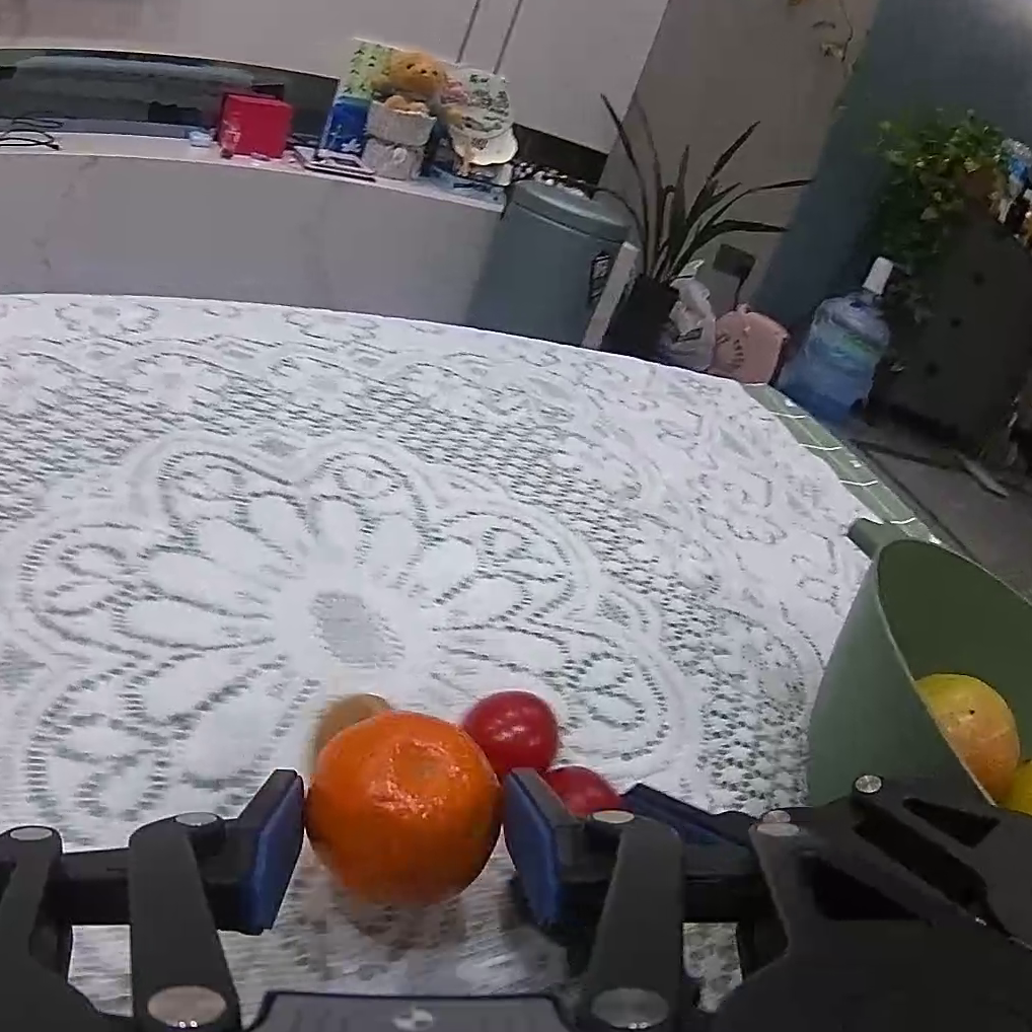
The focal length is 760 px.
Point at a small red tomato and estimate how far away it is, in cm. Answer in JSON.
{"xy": [511, 724], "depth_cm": 20.5}
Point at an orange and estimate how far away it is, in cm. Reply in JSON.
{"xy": [404, 792], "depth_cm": 13.3}
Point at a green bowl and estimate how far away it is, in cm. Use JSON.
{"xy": [928, 609], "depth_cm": 27.0}
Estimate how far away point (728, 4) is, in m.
1.395
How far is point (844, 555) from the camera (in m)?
0.419
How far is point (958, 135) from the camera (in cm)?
166.8
